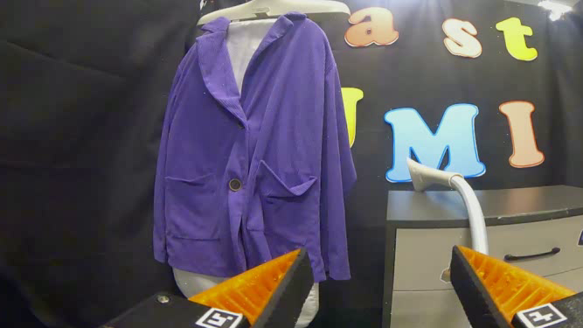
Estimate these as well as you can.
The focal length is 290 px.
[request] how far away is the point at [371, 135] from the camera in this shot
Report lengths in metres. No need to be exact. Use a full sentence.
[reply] Seen from the camera, the point at [371, 135] lies at a depth of 0.99 m.
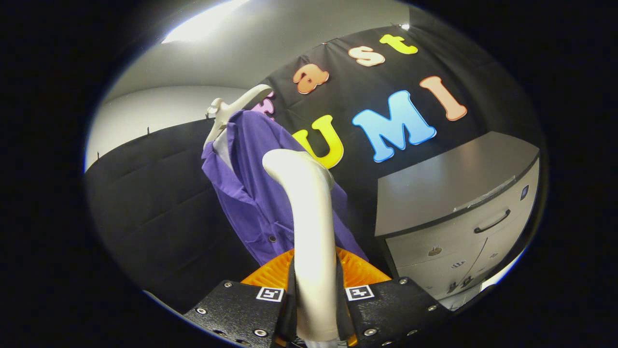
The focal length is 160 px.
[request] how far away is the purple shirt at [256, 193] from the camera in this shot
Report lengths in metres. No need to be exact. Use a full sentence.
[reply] Seen from the camera, the purple shirt at [256, 193] lies at a depth of 0.40 m.
